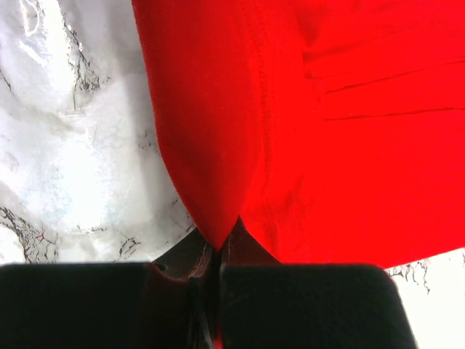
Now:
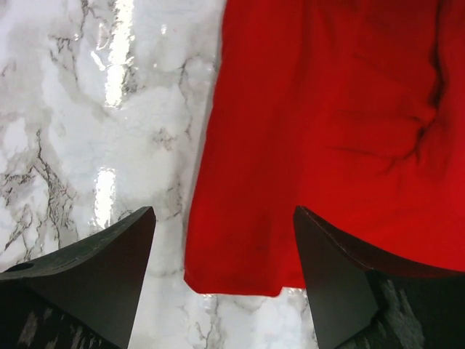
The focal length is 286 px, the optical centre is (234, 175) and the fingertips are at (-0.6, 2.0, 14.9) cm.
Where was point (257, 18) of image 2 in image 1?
out of view
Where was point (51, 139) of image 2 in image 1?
[2, 177]
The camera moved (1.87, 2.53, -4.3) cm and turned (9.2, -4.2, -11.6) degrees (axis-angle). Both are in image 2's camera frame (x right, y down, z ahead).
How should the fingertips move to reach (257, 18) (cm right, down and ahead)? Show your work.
Match in image 1: out of view, so can't triangulate
Depth: about 18.1 cm
Right of the camera: about 1.5 cm
Down from the camera: about -10.1 cm
Offset = (right, down, depth) - fingertips = (1.5, -10.1, 18.1) - (-0.6, 2.0, 14.9) = (2.1, -12.1, 3.2) cm
If I closed now, would that point be between the fingertips? no
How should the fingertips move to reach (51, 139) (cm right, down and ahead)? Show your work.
Match in image 1: (2, 177)
Lens distortion: small
Without the rotation = (2, 177) rotated by (-9.2, 4.2, 11.6) degrees = (34, 179)
Shift in y = 179 - 139 = 40 px
Pixels from centre = 179 - 175 = 4 px
Depth = (focal length * move down - pixels from centre * move ahead) / shift = (286 * 2.53 - 4 * (-4.3)) / 40 = (723.58 - (-17.2)) / 40 = 740.78 / 40 = 18.5 cm
Right of the camera: about -12.0 cm
Down from the camera: about -2.4 cm
Offset = (right, down, depth) - fingertips = (-12.0, -2.4, 18.5) - (-0.6, 2.0, 14.9) = (-11.4, -4.4, 3.6) cm
If I closed now, would that point be between the fingertips? no
